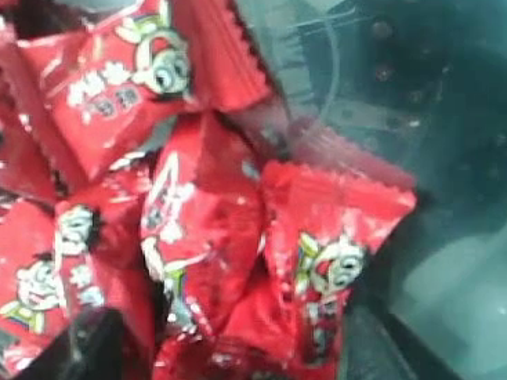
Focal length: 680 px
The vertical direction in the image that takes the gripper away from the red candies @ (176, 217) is down.
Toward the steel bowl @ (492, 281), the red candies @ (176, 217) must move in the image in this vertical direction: down.
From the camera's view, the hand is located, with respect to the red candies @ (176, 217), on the right.
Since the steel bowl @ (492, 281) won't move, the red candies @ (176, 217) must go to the right in the image to meet it.
